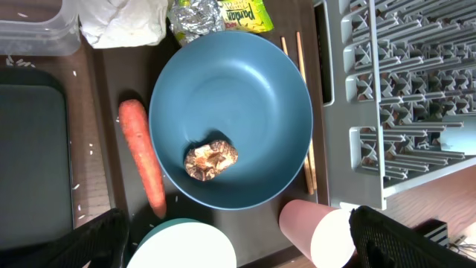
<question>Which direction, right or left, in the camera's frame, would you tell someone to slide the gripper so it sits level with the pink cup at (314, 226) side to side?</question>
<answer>Right</answer>
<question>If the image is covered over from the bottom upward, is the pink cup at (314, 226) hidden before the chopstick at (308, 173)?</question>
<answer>Yes</answer>
